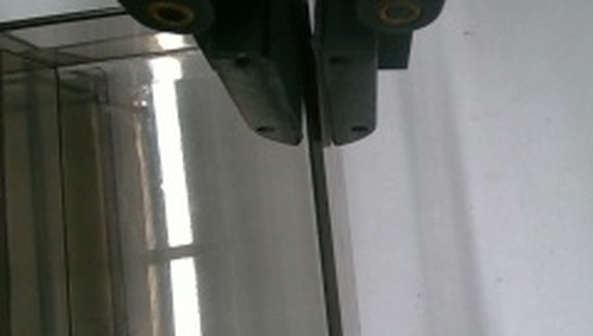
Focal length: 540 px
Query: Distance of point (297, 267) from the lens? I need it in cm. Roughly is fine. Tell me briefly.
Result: Maybe 16 cm.
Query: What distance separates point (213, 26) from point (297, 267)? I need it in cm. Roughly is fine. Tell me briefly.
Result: approx 10 cm
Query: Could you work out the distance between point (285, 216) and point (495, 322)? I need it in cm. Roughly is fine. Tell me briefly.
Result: About 7 cm.
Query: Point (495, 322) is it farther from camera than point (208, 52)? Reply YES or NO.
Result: YES.
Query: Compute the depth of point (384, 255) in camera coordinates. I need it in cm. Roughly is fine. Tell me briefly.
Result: Approximately 15 cm.
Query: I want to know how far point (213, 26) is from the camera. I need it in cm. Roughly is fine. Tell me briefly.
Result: 7 cm or so.
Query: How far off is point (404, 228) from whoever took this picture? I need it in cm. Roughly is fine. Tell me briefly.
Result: Somewhere near 15 cm.
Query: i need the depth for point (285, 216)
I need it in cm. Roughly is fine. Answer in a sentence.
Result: It's 16 cm away.
